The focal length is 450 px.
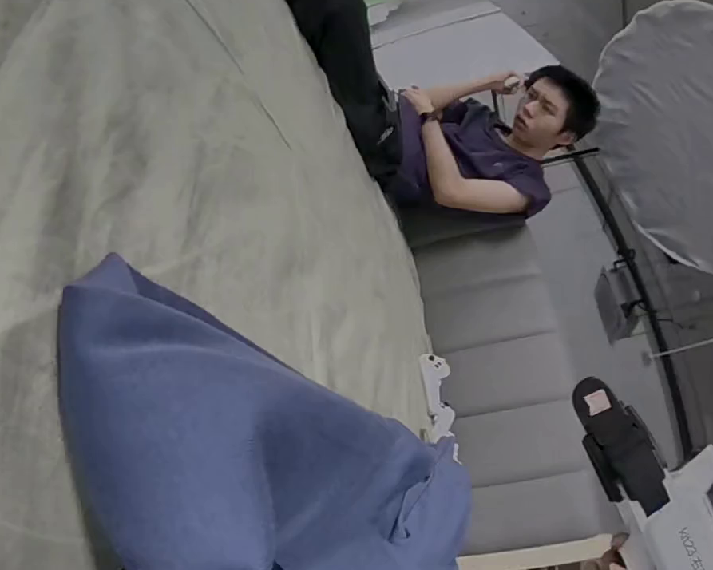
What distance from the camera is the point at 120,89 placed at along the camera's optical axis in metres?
0.131

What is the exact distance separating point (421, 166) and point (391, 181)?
0.084 metres

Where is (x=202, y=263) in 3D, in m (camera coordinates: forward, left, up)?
(0.154, 0.054, 0.008)

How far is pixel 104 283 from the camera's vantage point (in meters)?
0.095

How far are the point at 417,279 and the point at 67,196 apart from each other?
44.62 inches

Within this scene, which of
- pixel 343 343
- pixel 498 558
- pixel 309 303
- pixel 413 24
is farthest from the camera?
pixel 413 24

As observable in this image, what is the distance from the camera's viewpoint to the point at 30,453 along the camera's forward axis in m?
0.064

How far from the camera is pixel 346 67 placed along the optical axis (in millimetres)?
816

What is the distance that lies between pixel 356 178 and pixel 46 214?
0.636m

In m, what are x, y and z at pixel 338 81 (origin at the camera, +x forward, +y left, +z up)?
(0.825, 0.013, 0.384)

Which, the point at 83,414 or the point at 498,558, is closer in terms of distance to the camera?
the point at 83,414

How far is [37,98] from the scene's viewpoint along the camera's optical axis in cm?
9.1

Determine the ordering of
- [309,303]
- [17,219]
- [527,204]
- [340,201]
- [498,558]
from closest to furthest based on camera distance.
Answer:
[17,219]
[309,303]
[340,201]
[498,558]
[527,204]

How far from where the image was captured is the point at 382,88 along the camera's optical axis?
0.912 metres

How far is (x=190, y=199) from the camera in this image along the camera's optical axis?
15.9cm

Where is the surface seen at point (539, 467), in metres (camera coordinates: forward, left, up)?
(0.952, -0.438, -0.381)

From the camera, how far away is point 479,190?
109.8cm

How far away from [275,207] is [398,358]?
1.263 feet

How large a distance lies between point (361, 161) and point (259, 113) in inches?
23.98

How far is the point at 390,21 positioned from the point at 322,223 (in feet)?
13.133

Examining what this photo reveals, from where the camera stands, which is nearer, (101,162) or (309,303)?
(101,162)

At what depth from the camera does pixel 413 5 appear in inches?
147.07

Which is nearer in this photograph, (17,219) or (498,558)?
(17,219)
